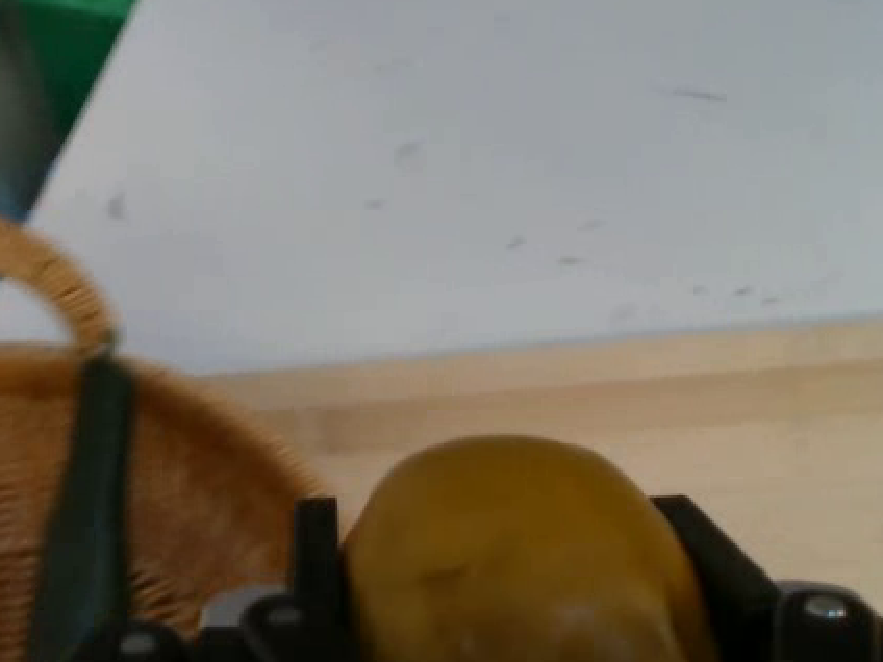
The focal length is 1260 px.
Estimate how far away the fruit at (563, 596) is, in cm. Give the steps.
Real span ≈ 4.1 cm
Edge pixels: (354, 608), (697, 589)
Span in pixels = √((697 - 354)² + (608 - 589)²) = 344 px
Distance from the camera = focal length × real span / span in pixels = 1260 × 4.1 / 344 = 15.0 cm
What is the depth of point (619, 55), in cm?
63.8
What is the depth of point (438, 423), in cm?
50.3
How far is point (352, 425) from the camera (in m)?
0.505
